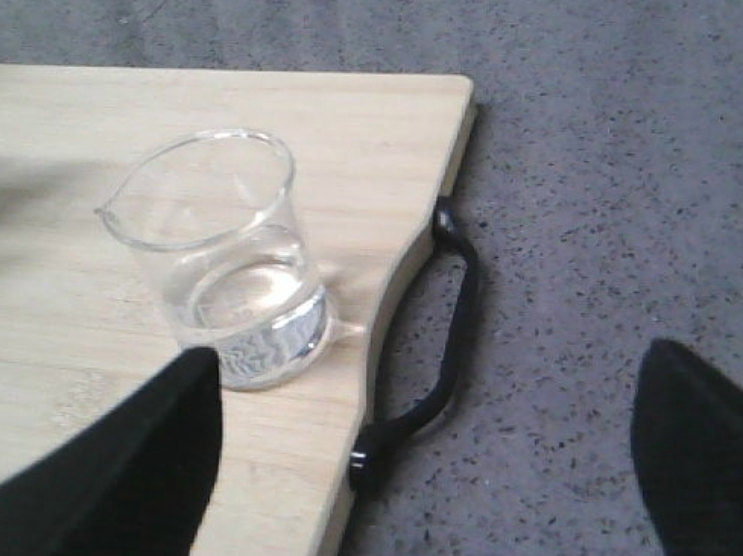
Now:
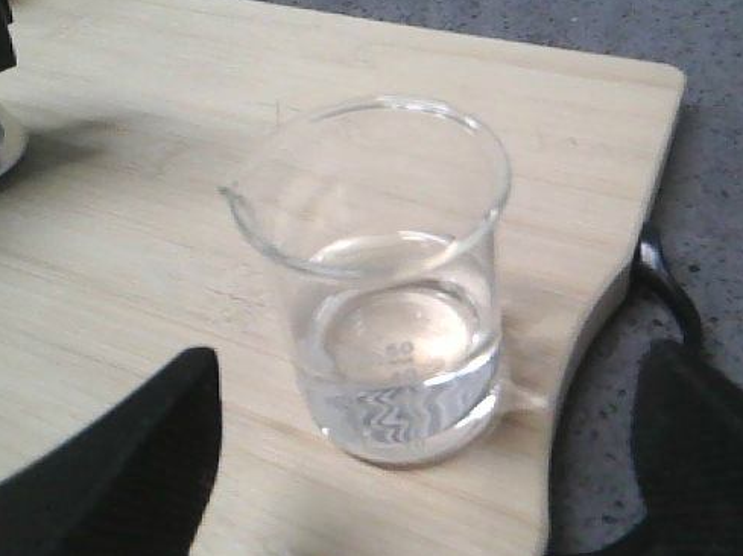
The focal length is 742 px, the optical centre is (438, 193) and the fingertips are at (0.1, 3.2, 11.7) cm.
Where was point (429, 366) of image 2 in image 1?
[269, 313]
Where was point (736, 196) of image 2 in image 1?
[516, 167]
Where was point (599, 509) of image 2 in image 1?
[412, 396]
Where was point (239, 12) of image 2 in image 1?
[108, 79]
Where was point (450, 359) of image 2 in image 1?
[284, 306]
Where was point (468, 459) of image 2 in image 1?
[310, 374]
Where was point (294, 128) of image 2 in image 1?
[147, 165]
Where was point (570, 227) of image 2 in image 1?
[384, 207]
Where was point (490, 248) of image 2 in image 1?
[291, 217]
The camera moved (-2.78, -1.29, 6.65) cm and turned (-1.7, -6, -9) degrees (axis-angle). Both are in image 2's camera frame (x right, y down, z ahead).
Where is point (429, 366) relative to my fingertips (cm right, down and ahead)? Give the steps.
Same point in image 1: (269, 313)
Lens distortion: small
With the camera's turn undone = (269, 313) rotated by (1.7, 6, 9) degrees = (335, 267)
Disparity in y = 267 - 366 = -99 px
Pixels from centre = 267 - 193 = 74 px
Depth = (focal length * move down - pixels from centre * move ahead) / disparity = (742 * (-1.29) - 74 * 6.65) / (-99) = (-957.18 - 492.1) / (-99) = -1449.28 / (-99) = 14.6 cm
Right of the camera = (x - centre x) * depth / focal length = (429 - 438) * 14.6 / 742 = -0.2 cm
Down from the camera = (y - centre y) * depth / focal length = (366 - 193) * 14.6 / 742 = 3.4 cm
From the fingertips = (right, down, depth) - fingertips = (-0.2, 3.4, 14.6) - (0.1, 3.2, 11.7) = (-0.3, 0.2, 2.9) cm
If I closed now, would that point be between the fingertips? no
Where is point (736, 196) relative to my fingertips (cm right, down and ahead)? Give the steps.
Same point in image 1: (516, 167)
Lens distortion: small
With the camera's turn undone = (516, 167) rotated by (1.7, 6, 9) degrees = (600, 163)
Disparity in x = 600 - 736 = -136 px
Pixels from centre = 600 - 438 = 162 px
Depth = (focal length * move right - pixels from centre * move ahead) / disparity = (742 * (-2.78) - 162 * 6.65) / (-136) = (-2062.76 - 1077.3) / (-136) = -3140.06 / (-136) = 23.1 cm
Right of the camera = (x - centre x) * depth / focal length = (736 - 438) * 23.1 / 742 = 9.3 cm
Down from the camera = (y - centre y) * depth / focal length = (196 - 193) * 23.1 / 742 = 0.1 cm
From the fingertips = (right, down, depth) - fingertips = (9.3, 0.1, 23.1) - (0.1, 3.2, 11.7) = (9.2, -3.1, 11.4) cm
If I closed now, would that point be between the fingertips? no
